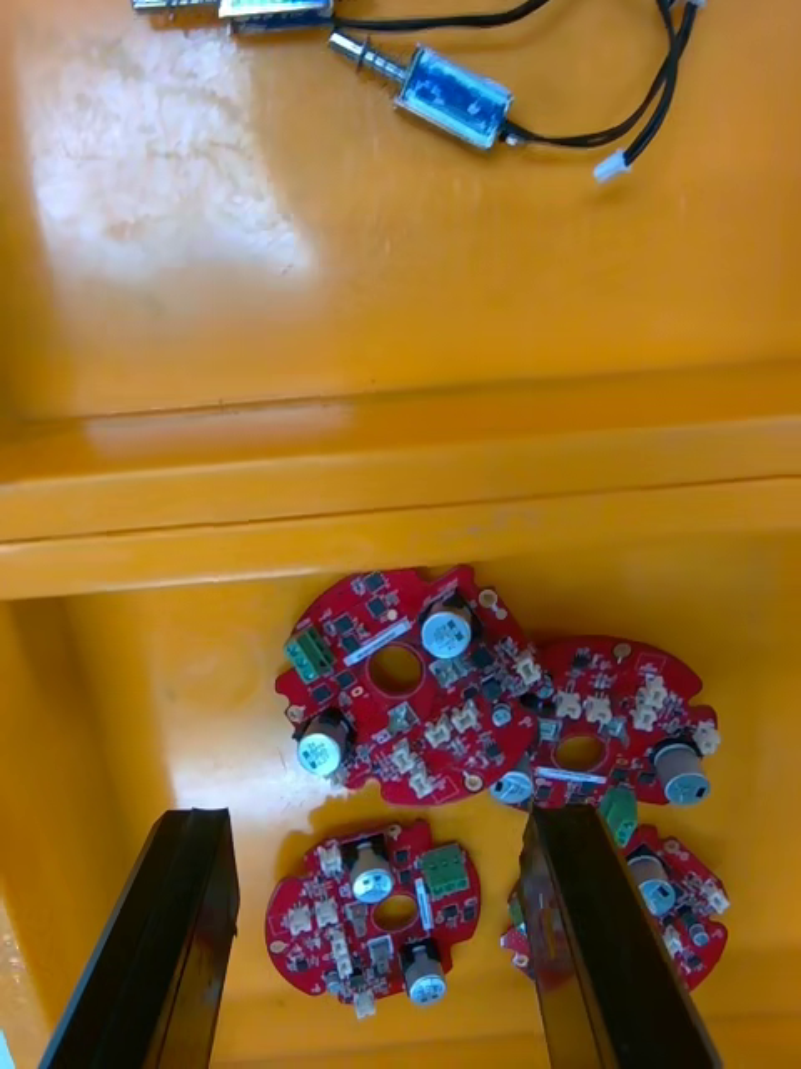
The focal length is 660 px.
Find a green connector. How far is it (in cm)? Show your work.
Pixel: (309, 655)
Edges: (296, 634), (323, 675)
Size in the image = √((323 - 296)² + (675 - 634)²) = 49 px
Actual size ≈ 1.7 cm
Distance from the camera = focal length × actual size / size in the image = 660 × 1.7 / 49 = 22.9 cm
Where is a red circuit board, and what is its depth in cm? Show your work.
Pixel: (454, 729)
Edges: (281, 694), (531, 681)
Size in the image = √((531 - 281)² + (694 - 681)²) = 250 px
Actual size ≈ 9.0 cm
Distance from the camera = focal length × actual size / size in the image = 660 × 9.0 / 250 = 23.8 cm
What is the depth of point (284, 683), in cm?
23.9
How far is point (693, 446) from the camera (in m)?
0.157
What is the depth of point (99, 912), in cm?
24.4
